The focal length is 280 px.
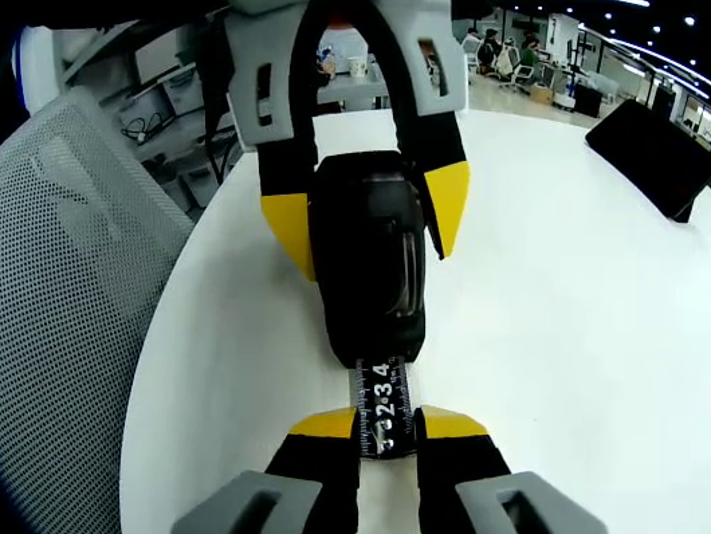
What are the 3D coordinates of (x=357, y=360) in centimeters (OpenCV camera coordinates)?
(0.1, 4.3, 12.6)

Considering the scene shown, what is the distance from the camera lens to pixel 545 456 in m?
0.090

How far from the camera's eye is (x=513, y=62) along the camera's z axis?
3004mm

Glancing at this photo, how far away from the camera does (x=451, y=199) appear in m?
0.116

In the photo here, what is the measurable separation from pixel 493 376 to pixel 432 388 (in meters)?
0.033

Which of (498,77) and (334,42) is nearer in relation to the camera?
(334,42)

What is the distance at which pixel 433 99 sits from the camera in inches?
3.80

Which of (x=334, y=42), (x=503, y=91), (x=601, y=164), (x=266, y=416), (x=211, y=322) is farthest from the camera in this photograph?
(x=503, y=91)

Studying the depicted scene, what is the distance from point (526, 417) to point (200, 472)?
0.168 meters

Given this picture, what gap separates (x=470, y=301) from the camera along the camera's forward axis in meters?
0.159

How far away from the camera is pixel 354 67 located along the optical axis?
86.5cm

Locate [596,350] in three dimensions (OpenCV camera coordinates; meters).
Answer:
(0.144, 0.050, 0.120)

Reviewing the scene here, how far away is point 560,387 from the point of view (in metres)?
0.113

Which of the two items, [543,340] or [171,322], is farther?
[171,322]

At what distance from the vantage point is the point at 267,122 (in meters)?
0.102

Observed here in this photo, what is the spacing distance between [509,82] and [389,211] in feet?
15.755

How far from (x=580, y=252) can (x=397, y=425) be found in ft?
0.631

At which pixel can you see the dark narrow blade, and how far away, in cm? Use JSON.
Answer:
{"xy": [383, 409], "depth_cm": 11.1}
